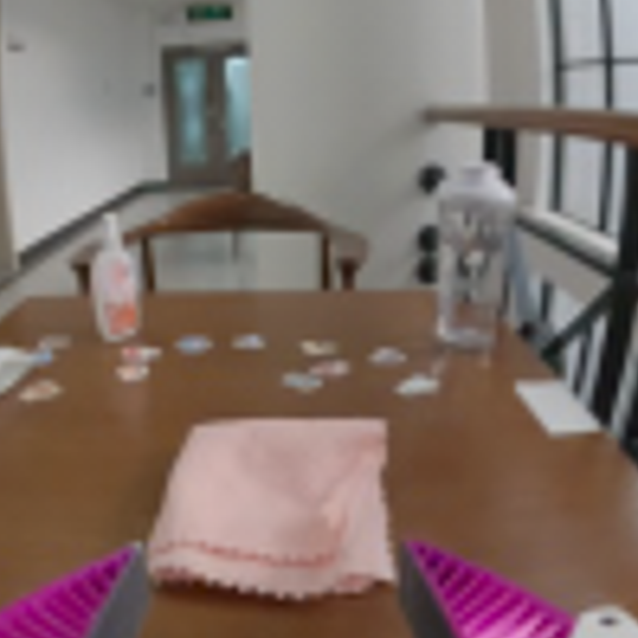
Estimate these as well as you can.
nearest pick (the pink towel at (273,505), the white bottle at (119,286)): pink towel
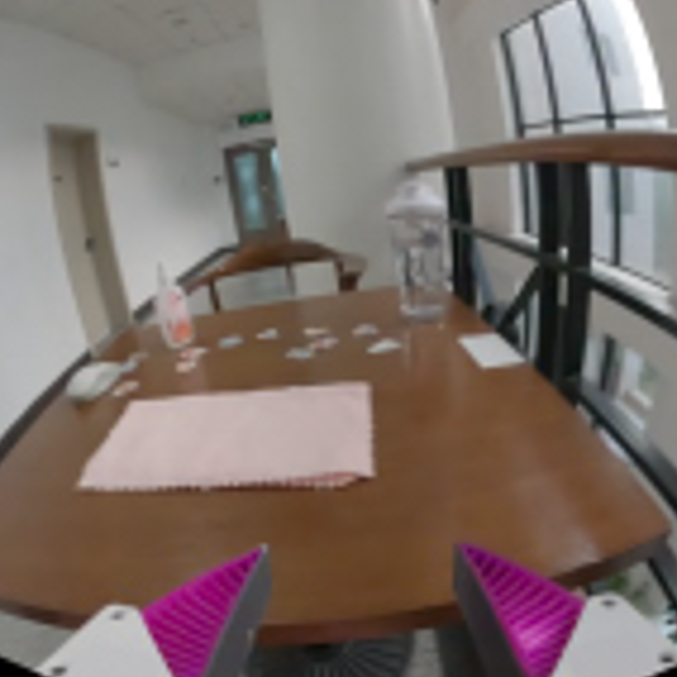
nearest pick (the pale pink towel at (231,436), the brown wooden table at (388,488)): brown wooden table
